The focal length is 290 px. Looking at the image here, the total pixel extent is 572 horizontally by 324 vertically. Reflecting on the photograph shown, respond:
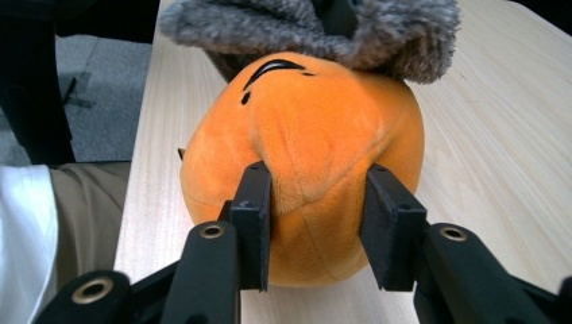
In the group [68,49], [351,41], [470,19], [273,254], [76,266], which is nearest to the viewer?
[273,254]

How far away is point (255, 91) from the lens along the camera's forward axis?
9.7cm

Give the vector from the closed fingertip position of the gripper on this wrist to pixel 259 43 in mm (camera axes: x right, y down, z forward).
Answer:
(-21, -60, 21)

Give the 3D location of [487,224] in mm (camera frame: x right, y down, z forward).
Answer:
(147, 46, 212)

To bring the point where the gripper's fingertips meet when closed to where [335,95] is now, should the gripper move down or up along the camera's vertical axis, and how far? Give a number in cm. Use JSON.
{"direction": "up", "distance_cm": 2.8}

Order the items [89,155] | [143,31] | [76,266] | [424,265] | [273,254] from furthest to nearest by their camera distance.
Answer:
[143,31]
[89,155]
[76,266]
[273,254]
[424,265]

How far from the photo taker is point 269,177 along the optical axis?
86 mm

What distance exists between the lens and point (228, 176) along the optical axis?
0.320ft

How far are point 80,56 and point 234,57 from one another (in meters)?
1.59

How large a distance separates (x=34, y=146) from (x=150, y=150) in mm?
320

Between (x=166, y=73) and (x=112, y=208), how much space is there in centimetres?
13.9

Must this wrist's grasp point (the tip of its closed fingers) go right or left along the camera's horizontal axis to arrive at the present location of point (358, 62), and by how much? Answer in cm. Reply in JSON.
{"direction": "right", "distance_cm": 1.9}

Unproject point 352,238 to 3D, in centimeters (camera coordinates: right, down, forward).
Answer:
(2.1, 2.4, 9.4)

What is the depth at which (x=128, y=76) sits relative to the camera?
1305mm

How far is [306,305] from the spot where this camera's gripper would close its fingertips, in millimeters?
90

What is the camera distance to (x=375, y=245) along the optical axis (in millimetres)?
82

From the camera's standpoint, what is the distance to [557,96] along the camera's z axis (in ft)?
1.11

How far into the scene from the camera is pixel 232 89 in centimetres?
11.2

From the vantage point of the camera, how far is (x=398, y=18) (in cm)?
10.6

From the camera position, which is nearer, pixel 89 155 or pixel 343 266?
pixel 343 266

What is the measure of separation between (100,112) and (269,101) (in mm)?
1290

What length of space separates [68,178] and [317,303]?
0.27m

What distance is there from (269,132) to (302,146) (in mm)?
11

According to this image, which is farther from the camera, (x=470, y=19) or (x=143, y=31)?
(x=143, y=31)

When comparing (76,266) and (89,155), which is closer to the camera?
(76,266)

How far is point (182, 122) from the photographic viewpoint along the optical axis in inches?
9.62

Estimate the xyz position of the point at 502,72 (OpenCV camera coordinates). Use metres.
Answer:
(0.267, -0.111, 0.359)
